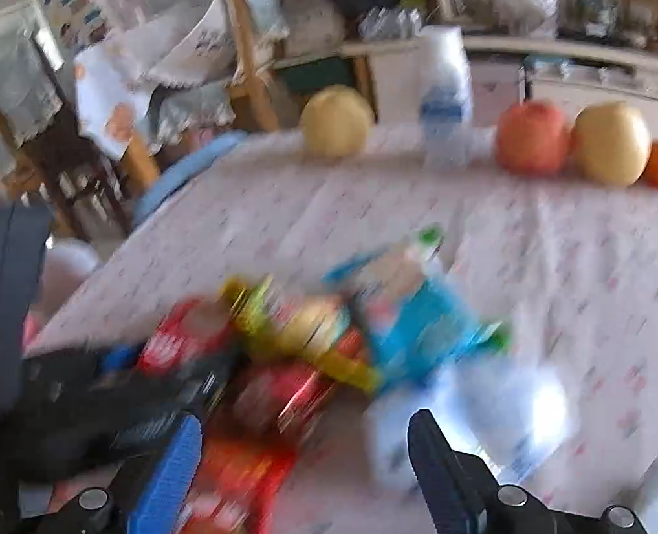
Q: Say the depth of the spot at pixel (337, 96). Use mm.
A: approximately 403 millimeters
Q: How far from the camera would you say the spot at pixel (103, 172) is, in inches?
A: approximately 53.0 inches
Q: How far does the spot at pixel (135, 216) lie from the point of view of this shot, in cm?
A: approximately 46.4 centimeters
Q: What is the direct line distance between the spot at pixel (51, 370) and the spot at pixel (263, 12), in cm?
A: approximately 146.0 centimeters
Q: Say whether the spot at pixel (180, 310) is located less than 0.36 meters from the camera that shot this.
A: yes
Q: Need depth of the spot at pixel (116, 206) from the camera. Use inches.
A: approximately 56.4 inches
